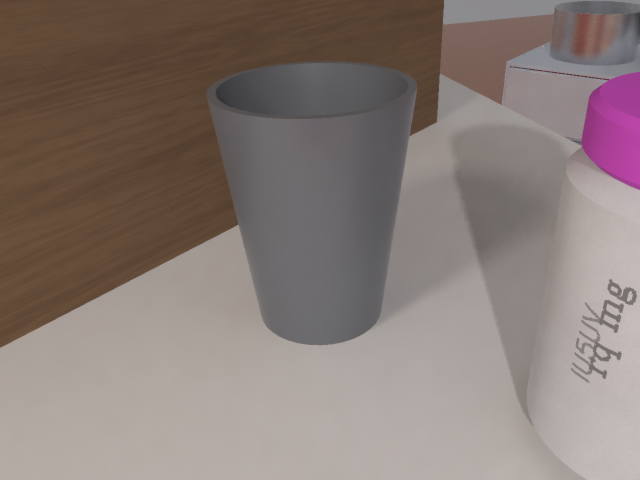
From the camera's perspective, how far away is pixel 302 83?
23.9 centimetres

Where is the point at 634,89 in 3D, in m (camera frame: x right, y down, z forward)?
(0.076, -0.036, 0.148)

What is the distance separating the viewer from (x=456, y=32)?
4.755 m

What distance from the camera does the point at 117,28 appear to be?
23.5 centimetres

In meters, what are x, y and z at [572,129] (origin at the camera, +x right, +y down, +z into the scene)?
(0.496, -0.217, 1.203)

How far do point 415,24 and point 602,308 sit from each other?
29.0cm

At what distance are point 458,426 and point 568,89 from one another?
1130mm

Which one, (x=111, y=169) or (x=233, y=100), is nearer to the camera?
(x=233, y=100)

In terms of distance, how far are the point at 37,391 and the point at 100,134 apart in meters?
0.100

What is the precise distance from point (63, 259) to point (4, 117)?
61 mm

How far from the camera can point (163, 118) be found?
264mm

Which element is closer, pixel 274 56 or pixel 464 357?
pixel 464 357

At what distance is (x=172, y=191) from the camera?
0.279 m

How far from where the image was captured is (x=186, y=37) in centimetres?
26.1

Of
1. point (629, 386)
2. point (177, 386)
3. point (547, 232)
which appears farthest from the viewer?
point (547, 232)

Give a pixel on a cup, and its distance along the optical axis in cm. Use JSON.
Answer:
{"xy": [315, 188], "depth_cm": 19.1}

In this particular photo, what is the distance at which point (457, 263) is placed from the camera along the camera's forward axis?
0.279 metres

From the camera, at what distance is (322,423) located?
0.197 m
